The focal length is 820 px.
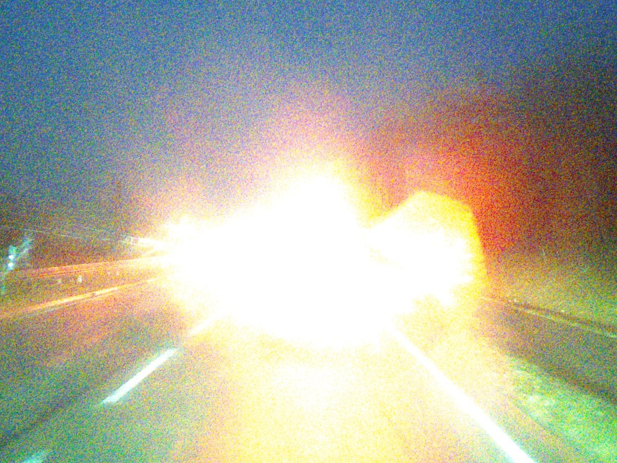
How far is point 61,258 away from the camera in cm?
5492

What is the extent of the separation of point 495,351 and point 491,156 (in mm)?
30957

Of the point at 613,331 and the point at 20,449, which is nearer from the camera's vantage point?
the point at 20,449

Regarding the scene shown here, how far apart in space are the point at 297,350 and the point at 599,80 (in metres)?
15.8

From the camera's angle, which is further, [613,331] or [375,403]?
[613,331]

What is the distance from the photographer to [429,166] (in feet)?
173

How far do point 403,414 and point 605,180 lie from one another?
56.1 ft

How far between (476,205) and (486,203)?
588 mm

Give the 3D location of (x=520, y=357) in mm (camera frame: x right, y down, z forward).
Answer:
(2634, 1497, 10084)

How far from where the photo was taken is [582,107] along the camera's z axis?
25.8m

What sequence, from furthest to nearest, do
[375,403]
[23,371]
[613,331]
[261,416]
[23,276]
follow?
1. [23,276]
2. [613,331]
3. [23,371]
4. [375,403]
5. [261,416]

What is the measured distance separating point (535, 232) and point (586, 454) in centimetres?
2571

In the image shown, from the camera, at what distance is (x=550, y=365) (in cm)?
946

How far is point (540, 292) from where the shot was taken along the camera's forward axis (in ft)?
79.5

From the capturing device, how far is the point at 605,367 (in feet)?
32.6

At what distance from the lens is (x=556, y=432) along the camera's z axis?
6648 millimetres

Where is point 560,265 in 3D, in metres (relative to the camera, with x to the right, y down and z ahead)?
(8.16, 1.04, 26.27)

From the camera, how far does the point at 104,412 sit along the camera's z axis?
7.68 m

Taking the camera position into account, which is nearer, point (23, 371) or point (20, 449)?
point (20, 449)

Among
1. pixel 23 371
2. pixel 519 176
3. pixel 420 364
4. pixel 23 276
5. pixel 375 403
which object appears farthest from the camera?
pixel 519 176

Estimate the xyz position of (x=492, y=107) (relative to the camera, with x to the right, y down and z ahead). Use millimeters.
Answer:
(9259, -5947, 41057)

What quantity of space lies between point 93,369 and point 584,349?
22.6 ft

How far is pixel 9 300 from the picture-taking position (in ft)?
55.8
